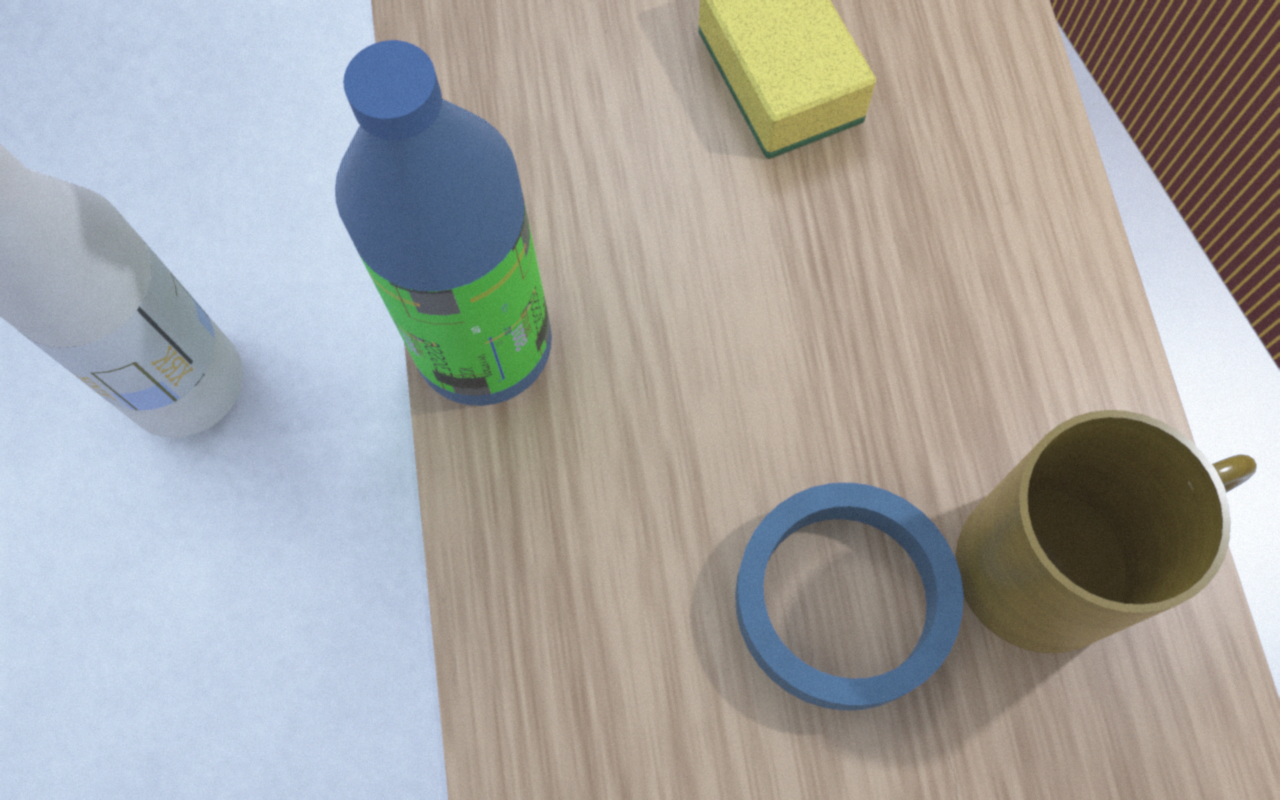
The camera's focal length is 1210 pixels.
How far is the mug at column 1099, row 531 from me, looking through this camera?
55.6 centimeters
Is the point at column 625, row 31 out past 50 centimeters from the camera? Return a boolean.
true
Depth of the point at column 362, row 419 from the viewer?
58.7 centimeters
the camera and the point at column 1177, row 472 more than 100 centimeters apart? Return a boolean.
false
The bottle at column 442, row 229 or the point at column 503, row 798, farther from camera?
the point at column 503, row 798
